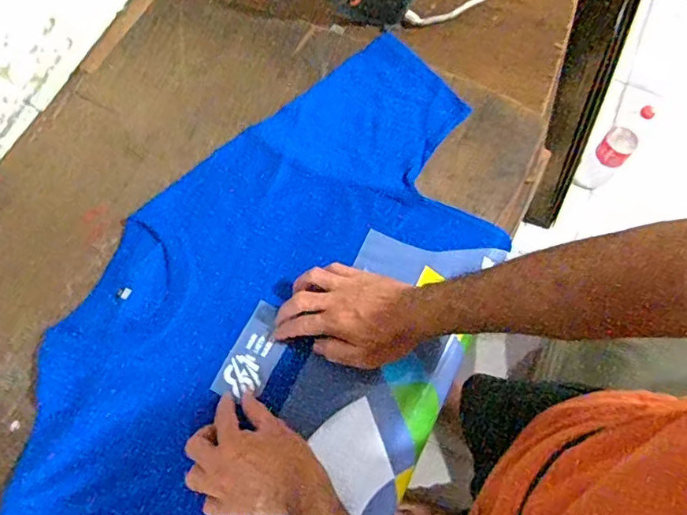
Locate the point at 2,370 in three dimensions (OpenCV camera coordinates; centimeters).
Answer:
(-37.9, 12.6, 61.7)

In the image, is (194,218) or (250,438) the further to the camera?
(194,218)

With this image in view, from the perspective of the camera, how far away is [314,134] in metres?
0.720

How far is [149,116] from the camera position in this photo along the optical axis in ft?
2.443

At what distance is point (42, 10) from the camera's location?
719 mm

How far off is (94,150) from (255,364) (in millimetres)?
359

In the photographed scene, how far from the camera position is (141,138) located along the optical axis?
0.733 meters

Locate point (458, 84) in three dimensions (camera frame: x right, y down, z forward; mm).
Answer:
(152, -227, 732)

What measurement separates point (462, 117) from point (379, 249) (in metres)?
0.211

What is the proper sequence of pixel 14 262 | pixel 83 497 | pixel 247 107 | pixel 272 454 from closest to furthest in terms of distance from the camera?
1. pixel 272 454
2. pixel 83 497
3. pixel 14 262
4. pixel 247 107

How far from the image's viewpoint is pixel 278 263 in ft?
2.169

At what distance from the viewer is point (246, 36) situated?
0.772 meters

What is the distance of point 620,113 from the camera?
1.753 metres

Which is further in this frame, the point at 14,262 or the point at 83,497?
the point at 14,262

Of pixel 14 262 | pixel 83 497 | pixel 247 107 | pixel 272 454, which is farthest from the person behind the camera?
pixel 247 107

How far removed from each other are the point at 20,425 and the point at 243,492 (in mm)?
271

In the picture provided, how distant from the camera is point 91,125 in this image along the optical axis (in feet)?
2.415

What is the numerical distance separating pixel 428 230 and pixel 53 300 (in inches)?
17.52

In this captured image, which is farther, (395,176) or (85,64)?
(85,64)

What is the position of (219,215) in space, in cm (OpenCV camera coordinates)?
(-15.1, -5.1, 67.7)

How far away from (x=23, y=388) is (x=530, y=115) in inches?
26.90

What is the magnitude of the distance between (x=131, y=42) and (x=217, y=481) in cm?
60.3

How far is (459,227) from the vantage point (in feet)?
2.159
